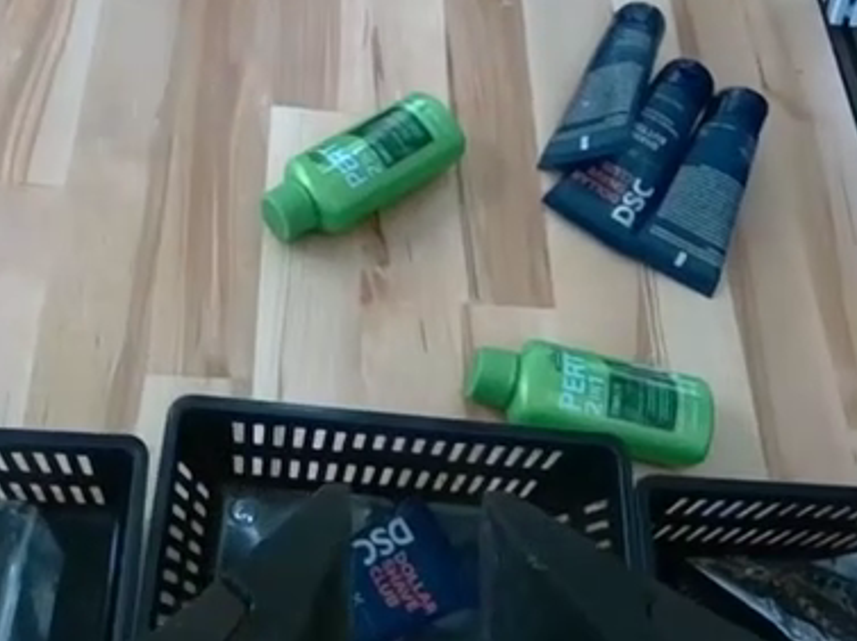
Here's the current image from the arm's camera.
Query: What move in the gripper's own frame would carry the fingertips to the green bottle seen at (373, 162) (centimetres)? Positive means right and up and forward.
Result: [-0.1, 4.7, 24.1]
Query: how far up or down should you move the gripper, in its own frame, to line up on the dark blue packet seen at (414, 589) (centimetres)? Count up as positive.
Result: -9.7
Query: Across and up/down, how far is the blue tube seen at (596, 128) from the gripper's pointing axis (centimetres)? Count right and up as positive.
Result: [10.4, 6.2]
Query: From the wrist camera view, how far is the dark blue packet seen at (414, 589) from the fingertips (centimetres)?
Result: 16.3
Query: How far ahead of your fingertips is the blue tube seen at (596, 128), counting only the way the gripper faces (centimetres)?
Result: 27.3
